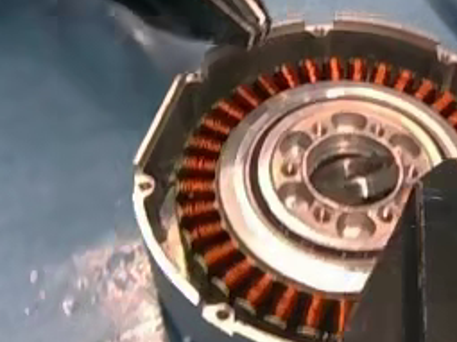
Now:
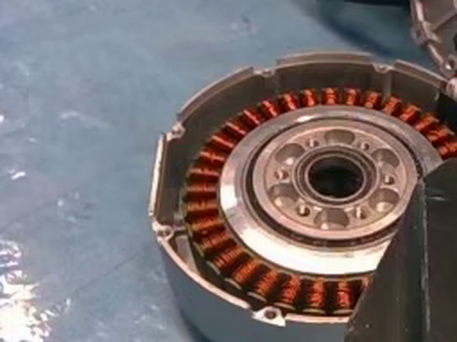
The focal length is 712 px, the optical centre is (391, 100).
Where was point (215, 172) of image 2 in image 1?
[226, 134]
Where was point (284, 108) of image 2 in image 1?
[325, 75]
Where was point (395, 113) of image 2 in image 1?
[444, 113]
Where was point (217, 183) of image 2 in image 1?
[225, 142]
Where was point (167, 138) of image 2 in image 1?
[186, 80]
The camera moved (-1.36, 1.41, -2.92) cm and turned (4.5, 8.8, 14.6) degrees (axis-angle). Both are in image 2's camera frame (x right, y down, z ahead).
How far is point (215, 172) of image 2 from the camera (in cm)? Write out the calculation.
In image 1: (226, 134)
Lens distortion: small
Without the rotation = (226, 134) rotated by (-4.5, -8.8, -14.6) degrees = (127, 250)
Parallax in x = 127 - 215 = -88 px
Pixels from centre = 127 - 391 = -264 px
Depth = (focal length * move right - pixels from centre * move ahead) / parallax = (712 * (-1.36) - (-264) * (-2.92)) / (-88) = (-968.32 - 770.88) / (-88) = -1739.2 / (-88) = 19.8 cm
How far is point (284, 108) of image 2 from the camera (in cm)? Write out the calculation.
In image 1: (325, 75)
Lens distortion: small
Without the rotation = (325, 75) rotated by (-4.5, -8.8, -14.6) degrees = (216, 163)
Parallax in x = 216 - 284 = -68 px
Pixels from centre = 216 - 391 = -175 px
Depth = (focal length * move right - pixels from centre * move ahead) / parallax = (712 * (-1.36) - (-175) * (-2.92)) / (-68) = (-968.32 - 511) / (-68) = -1479.32 / (-68) = 21.8 cm
